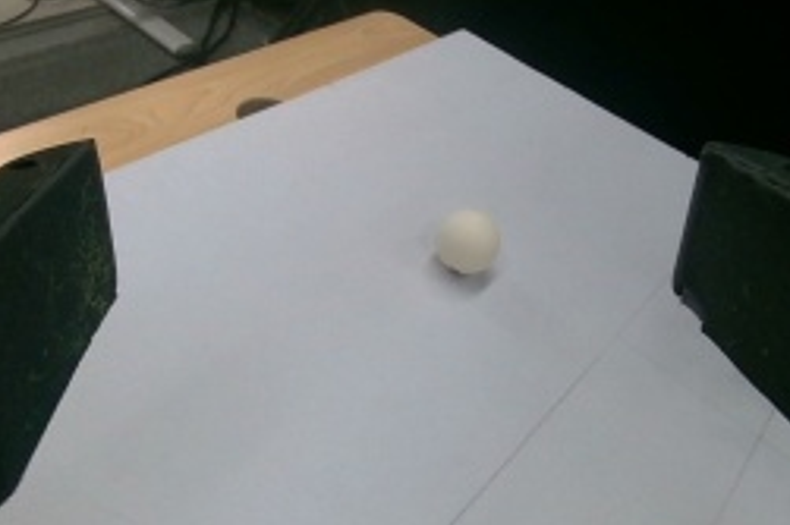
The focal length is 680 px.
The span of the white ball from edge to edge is 3.8 cm.
